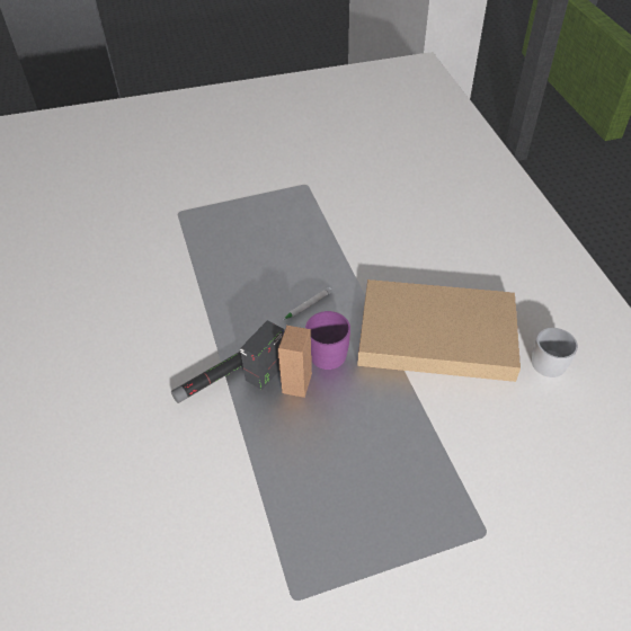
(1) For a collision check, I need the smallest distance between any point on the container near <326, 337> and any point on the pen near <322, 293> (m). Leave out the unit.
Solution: 0.054
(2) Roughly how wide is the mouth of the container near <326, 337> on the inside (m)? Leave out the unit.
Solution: 0.052
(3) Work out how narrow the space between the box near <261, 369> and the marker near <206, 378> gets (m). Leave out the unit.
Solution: 0.008
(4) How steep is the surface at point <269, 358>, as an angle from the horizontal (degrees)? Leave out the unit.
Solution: 90
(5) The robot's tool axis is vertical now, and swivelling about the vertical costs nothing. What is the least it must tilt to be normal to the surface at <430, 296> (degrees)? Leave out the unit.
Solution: 0
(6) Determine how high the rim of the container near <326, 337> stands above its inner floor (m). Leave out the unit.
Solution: 0.050
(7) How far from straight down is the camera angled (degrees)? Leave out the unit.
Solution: 41
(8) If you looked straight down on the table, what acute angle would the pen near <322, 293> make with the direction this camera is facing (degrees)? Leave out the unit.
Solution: 51
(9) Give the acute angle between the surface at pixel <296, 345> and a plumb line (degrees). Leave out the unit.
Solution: 89
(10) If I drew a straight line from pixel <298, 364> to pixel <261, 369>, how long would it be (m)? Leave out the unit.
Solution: 0.055
